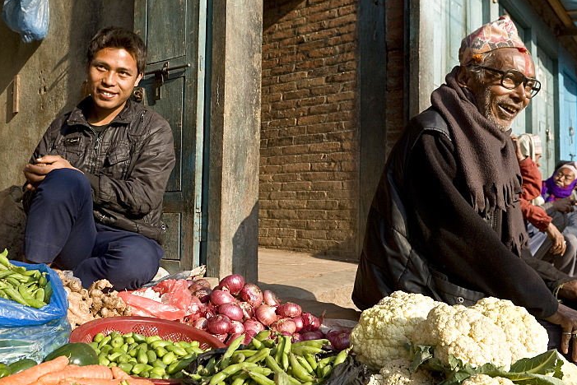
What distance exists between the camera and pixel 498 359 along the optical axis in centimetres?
190

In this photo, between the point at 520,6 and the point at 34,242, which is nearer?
the point at 34,242

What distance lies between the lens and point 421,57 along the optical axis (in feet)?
20.5

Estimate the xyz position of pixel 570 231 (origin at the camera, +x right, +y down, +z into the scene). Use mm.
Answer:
(3127, 435, 6277)

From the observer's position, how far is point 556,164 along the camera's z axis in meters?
12.2

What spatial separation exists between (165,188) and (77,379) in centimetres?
281

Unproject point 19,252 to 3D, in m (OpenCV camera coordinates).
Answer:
(-2.22, 0.50, 4.34)

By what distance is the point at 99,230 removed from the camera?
3676 millimetres

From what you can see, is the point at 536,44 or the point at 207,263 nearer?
the point at 207,263

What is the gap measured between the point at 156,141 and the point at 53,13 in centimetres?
312

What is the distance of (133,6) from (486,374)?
437cm

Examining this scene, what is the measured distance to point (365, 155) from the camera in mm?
6663

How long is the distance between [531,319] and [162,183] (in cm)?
257

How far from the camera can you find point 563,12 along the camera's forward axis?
11.7m

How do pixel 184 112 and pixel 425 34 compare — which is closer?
pixel 184 112

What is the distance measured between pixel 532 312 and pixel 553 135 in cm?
1076

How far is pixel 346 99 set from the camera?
689 cm

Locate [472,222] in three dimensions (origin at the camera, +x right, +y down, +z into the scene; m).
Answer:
(0.88, 0.14, 2.68)

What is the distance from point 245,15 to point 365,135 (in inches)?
108

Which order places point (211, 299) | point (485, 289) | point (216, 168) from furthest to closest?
1. point (216, 168)
2. point (211, 299)
3. point (485, 289)

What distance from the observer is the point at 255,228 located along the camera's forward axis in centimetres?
446

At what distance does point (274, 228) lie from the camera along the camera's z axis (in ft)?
24.8

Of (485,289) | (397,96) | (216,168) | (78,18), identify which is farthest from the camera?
(397,96)
